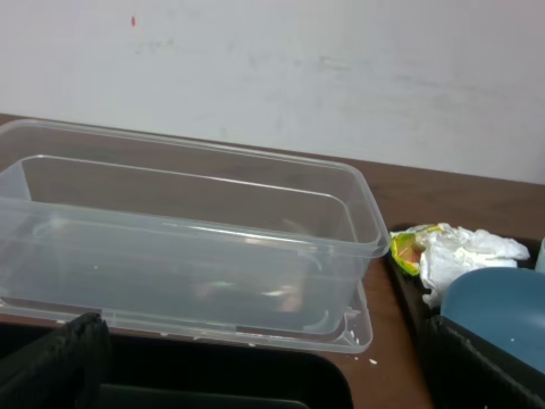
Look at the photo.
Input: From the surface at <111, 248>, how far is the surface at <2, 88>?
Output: 480 mm
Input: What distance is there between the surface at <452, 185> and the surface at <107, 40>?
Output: 570 mm
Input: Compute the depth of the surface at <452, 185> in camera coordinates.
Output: 596 mm
